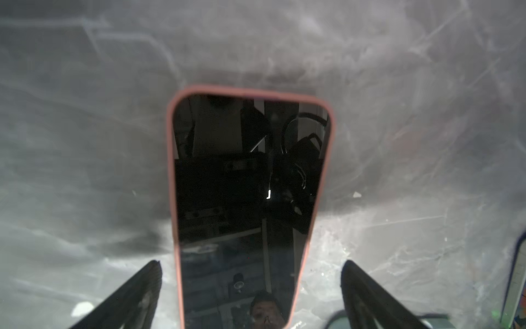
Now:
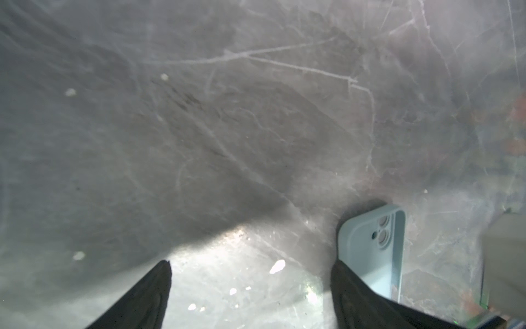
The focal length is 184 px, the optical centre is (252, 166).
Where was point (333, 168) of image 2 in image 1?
[123, 186]
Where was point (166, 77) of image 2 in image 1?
out of view
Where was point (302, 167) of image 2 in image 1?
[54, 193]
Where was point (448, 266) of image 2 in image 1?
[425, 286]
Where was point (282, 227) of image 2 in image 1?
[62, 268]
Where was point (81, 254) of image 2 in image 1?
out of view
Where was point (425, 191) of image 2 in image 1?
[356, 194]
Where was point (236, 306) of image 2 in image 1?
out of view
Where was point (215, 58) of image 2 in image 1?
out of view
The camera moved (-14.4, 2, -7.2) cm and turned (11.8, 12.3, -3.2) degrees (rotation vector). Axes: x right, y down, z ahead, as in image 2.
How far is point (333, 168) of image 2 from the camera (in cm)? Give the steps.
In image 1: (123, 186)
Lens distortion: small
Corrected for the turn = (123, 186) rotated by (-11.8, -12.3, 3.2) degrees = (41, 224)
Parallax in x = 41 - 333 = -292 px
Pixels from centre = 41 - 252 = -211 px
Depth = (focal length · move right - pixels from centre · move ahead) / parallax = (184 · (-14.4) - (-211) · (-7.2)) / (-292) = (-2649.6 - 1519.2) / (-292) = -4168.8 / (-292) = 14.3 cm
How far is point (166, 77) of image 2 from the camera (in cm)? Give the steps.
In image 1: out of view, so can't triangulate
Depth ≈ 9.3 cm
